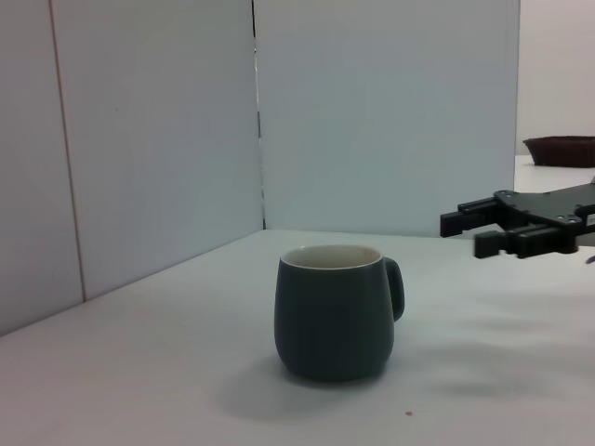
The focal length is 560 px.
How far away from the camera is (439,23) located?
2.634ft

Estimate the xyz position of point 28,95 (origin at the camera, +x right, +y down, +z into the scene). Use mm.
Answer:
(-254, -126, 553)

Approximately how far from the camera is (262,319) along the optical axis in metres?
0.56

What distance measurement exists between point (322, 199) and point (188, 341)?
1.524 feet

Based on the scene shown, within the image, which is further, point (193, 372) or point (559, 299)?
point (559, 299)

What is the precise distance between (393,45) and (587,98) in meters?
1.62

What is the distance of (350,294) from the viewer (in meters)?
0.40

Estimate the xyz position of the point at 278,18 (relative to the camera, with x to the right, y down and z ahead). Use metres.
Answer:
(-0.020, -0.325, 0.890)

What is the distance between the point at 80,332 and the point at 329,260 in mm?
256

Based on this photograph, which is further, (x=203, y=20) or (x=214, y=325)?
(x=203, y=20)

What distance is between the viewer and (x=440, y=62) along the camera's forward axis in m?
0.81

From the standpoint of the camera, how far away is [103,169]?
640mm

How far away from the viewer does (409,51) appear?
2.710 feet

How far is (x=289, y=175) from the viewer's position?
938 mm

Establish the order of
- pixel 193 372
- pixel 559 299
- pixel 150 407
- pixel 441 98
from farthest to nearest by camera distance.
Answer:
pixel 441 98
pixel 559 299
pixel 193 372
pixel 150 407

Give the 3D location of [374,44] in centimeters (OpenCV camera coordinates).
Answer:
(12.3, -26.9, 84.3)

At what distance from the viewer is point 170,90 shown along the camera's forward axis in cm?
73.5

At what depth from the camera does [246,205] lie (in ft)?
3.01

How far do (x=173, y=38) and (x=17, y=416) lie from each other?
50.8 centimetres

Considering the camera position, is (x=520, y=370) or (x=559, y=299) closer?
(x=520, y=370)

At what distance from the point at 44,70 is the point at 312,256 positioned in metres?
0.33

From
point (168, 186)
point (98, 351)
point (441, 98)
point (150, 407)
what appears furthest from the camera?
point (441, 98)

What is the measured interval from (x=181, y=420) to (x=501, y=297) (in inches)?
14.05
